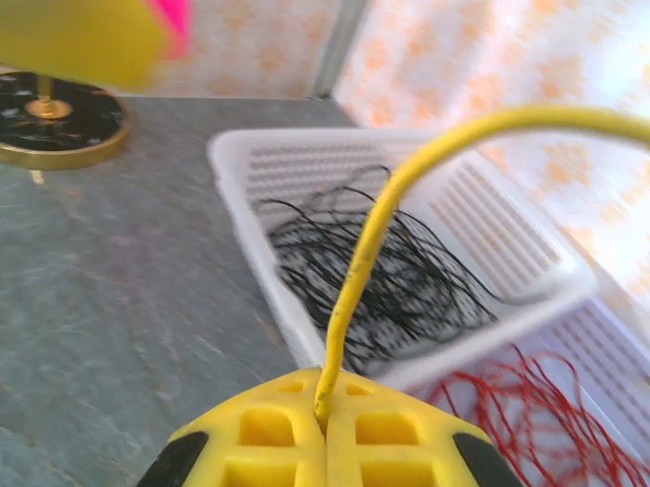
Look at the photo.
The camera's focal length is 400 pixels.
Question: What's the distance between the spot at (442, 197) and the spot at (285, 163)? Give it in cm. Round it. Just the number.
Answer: 24

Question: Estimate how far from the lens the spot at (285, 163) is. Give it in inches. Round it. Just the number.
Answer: 16

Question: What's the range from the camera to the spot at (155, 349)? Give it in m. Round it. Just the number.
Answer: 0.32

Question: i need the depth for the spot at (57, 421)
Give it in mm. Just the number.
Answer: 262

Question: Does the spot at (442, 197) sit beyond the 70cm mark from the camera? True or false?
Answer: false

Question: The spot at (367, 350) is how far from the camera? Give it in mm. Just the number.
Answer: 365

